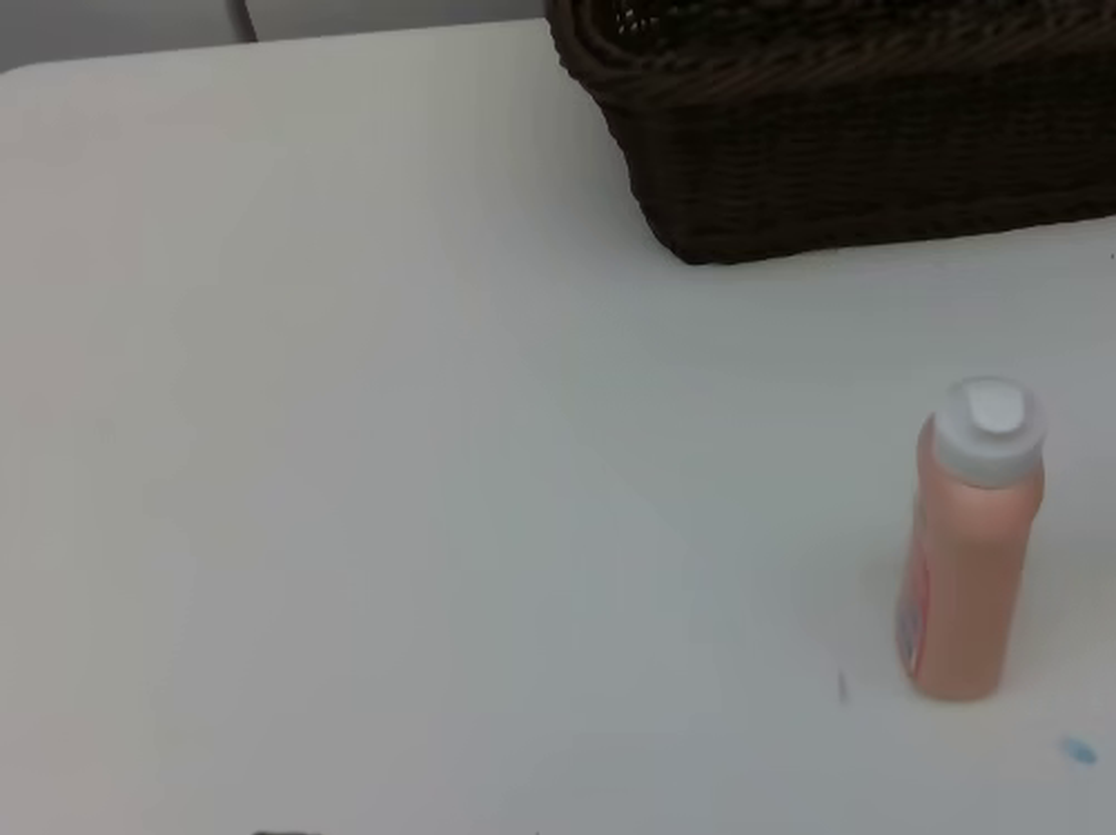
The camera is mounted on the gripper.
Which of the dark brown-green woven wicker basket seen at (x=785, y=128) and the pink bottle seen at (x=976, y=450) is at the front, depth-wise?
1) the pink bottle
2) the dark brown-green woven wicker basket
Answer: 1
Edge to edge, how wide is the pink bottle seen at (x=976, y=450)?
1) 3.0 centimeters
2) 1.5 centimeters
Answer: 1
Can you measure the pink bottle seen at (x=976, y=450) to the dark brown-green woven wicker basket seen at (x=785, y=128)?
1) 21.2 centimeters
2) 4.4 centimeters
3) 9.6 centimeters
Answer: 1
